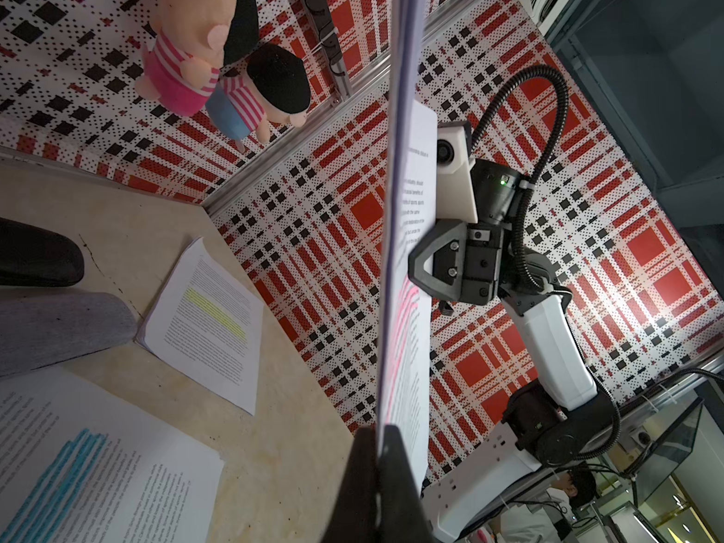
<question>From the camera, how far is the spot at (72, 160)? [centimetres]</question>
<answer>Roughly 52.4 cm</answer>
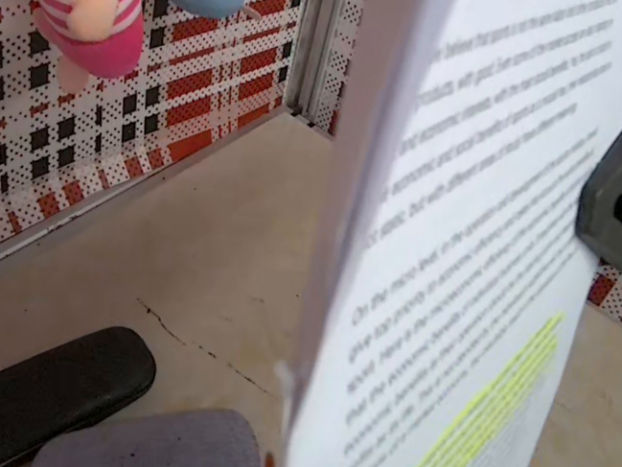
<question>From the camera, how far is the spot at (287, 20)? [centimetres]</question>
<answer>Roughly 83.2 cm</answer>
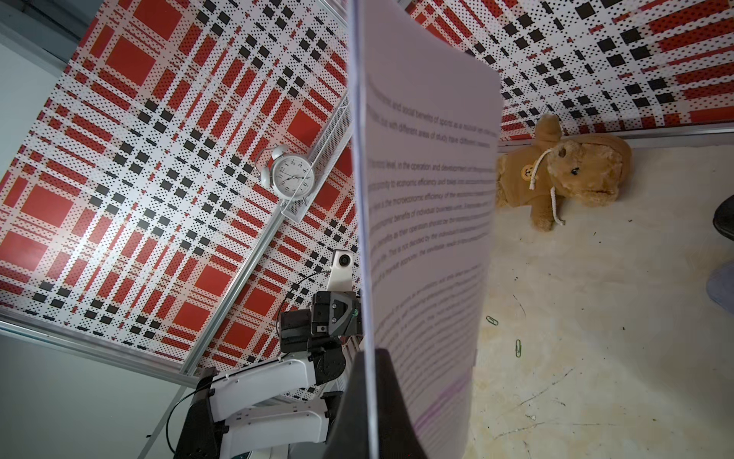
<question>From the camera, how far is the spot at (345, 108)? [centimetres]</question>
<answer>Roughly 63.9 cm</answer>
